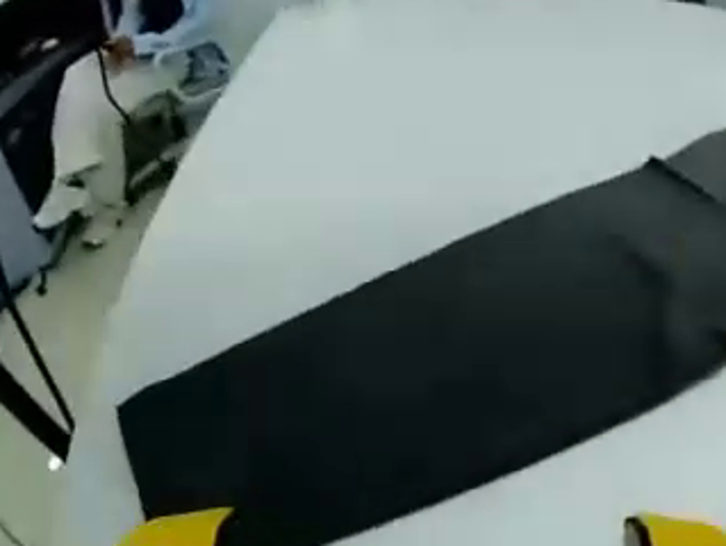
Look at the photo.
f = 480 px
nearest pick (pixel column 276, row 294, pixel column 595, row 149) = pixel column 276, row 294
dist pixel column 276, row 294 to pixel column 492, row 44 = 437 mm
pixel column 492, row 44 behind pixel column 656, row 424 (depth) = 364 mm
